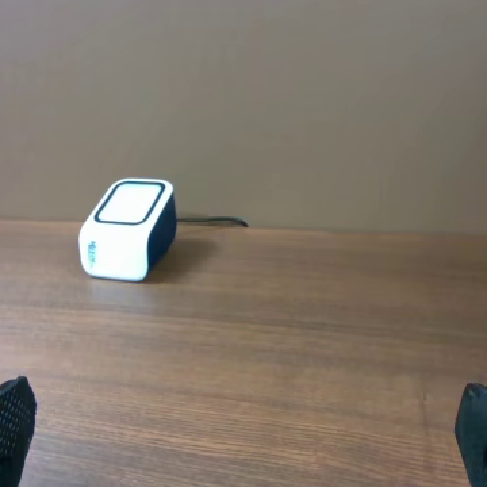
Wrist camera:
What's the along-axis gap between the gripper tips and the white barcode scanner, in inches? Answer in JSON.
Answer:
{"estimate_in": 15.2}
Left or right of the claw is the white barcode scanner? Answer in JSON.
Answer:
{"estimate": "left"}
